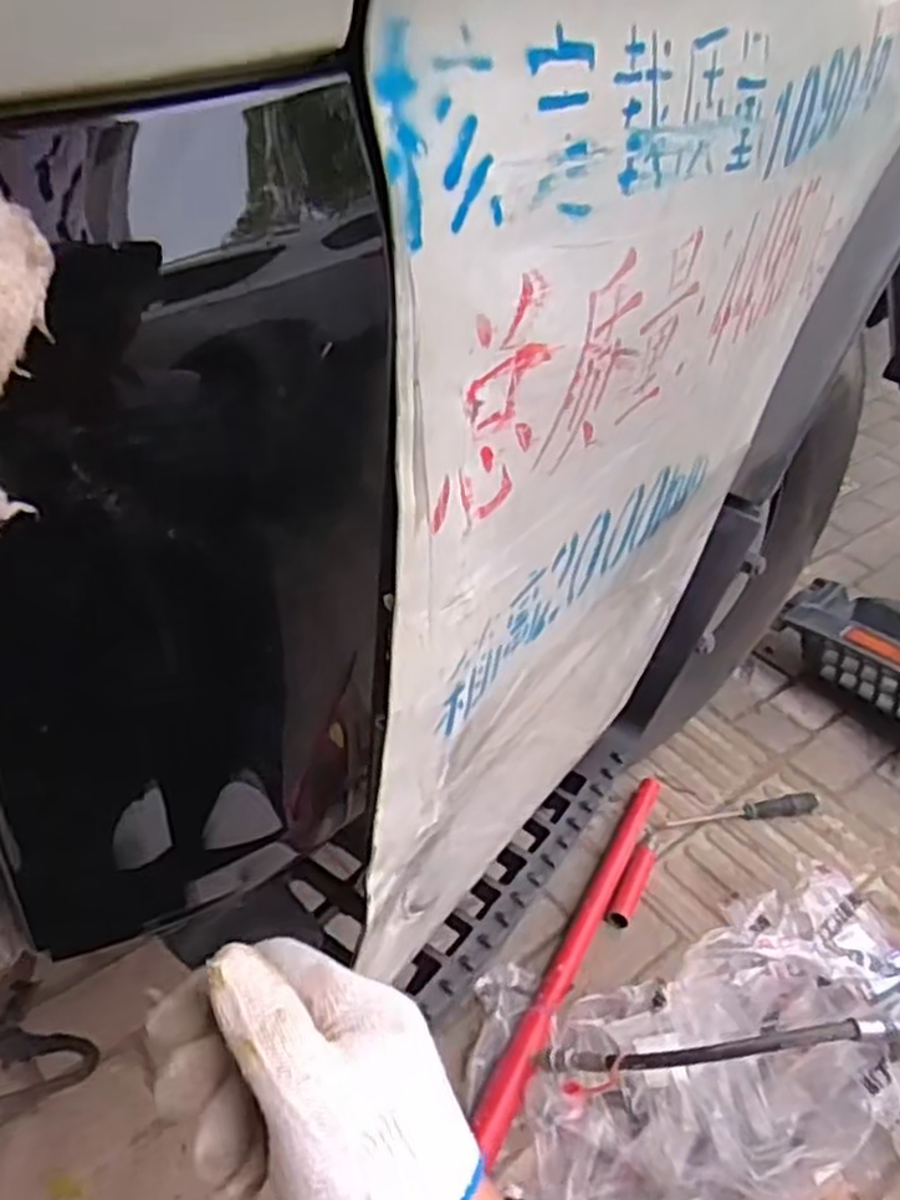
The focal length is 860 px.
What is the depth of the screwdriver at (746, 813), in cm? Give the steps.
Edges: (665, 823), (816, 808)
Real size parallel to the image plane ≈ 22.2 cm
Size in the image = √((816 − 665)² + (823 − 808)²) = 152 px
Distance = focal length × real size ÷ size in the image = 860 × 22.2 ÷ 152 = 125.6 cm
